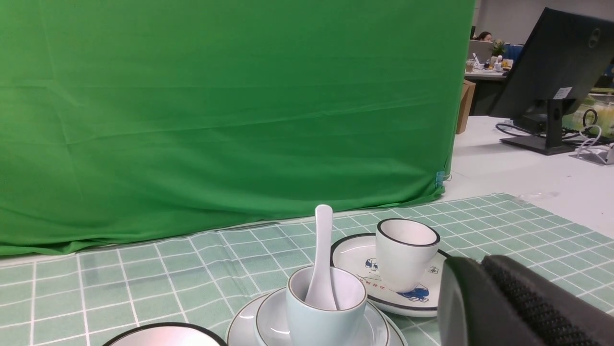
[INFO] the cup at pixel (x=406, y=238) span across: 6.8 cm.
[INFO] the cup at pixel (x=406, y=238) distance from viewpoint: 56.1 cm.
[INFO] distance between the spoon at pixel (x=320, y=298) and the cup at pixel (x=406, y=238): 18.9 cm.
